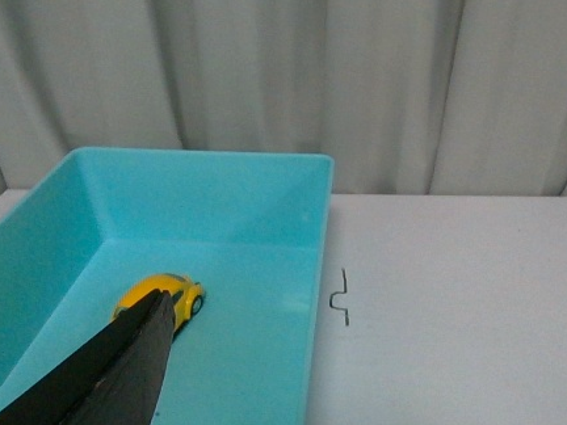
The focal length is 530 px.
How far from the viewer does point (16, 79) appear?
49.5cm

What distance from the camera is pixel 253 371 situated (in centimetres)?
40.2

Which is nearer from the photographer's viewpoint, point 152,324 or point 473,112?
point 152,324

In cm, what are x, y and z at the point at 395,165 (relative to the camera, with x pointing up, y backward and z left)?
(4.7, -52.0, -11.3)

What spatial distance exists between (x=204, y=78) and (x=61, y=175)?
0.154 m

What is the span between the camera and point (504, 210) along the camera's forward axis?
1.899ft

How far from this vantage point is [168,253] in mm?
527

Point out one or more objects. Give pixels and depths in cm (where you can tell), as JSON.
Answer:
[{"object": "teal bin", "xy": [252, 169]}, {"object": "yellow beetle toy", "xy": [151, 287]}, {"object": "bench", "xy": [540, 294], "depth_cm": 46.8}]

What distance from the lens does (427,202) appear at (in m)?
0.594

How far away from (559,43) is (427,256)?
0.234m

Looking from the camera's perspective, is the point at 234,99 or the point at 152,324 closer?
the point at 152,324

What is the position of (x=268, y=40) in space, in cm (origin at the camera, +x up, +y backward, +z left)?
(15.0, -45.1, 1.3)

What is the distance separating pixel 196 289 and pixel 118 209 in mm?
131

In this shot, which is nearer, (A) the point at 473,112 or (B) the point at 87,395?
(B) the point at 87,395

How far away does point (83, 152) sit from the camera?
1.615 feet

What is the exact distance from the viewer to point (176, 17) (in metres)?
0.475

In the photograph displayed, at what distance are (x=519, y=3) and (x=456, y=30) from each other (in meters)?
0.055

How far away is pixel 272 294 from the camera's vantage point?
0.468 meters
